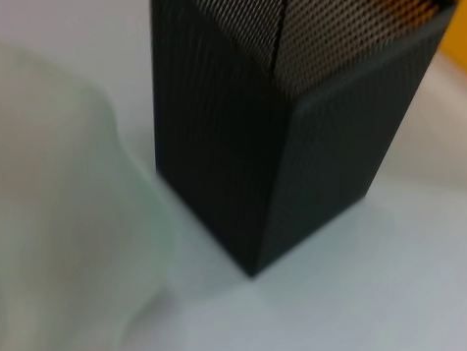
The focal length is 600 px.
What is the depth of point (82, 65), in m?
0.32
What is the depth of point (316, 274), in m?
0.26
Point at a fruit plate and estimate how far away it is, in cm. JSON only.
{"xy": [32, 199], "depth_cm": 26.1}
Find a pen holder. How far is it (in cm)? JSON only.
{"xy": [288, 121], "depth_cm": 17.6}
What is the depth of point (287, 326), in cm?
24.9
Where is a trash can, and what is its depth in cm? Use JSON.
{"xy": [244, 140], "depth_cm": 20.2}
